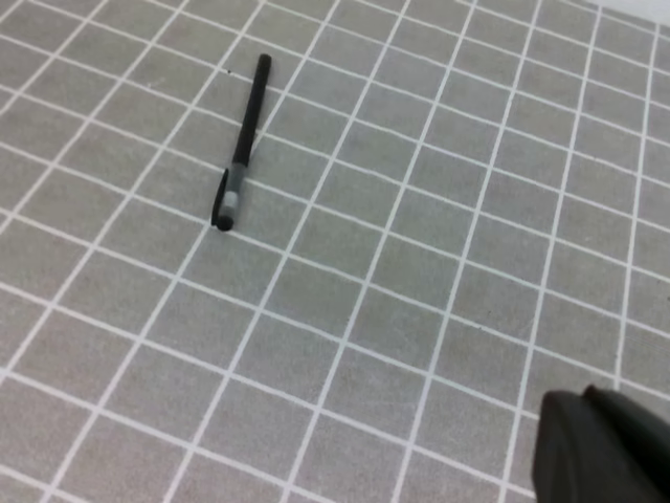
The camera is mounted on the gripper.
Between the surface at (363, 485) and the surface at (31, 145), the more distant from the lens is the surface at (31, 145).
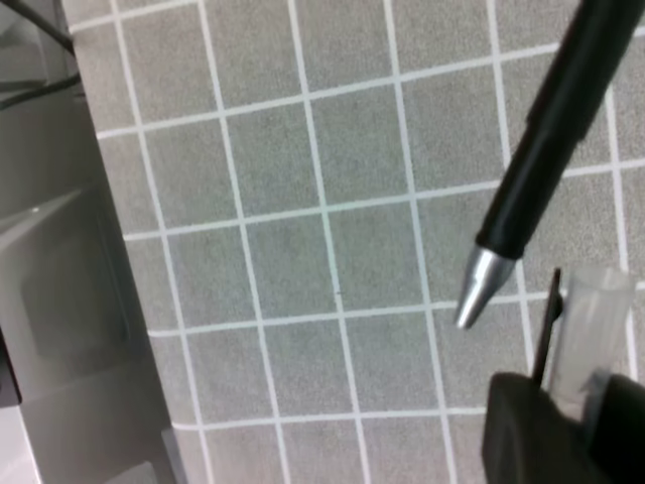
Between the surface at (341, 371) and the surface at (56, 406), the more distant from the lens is the surface at (56, 406).
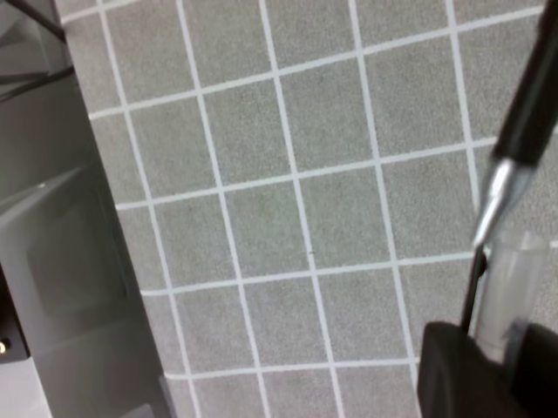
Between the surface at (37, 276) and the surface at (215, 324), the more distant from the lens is the surface at (37, 276).
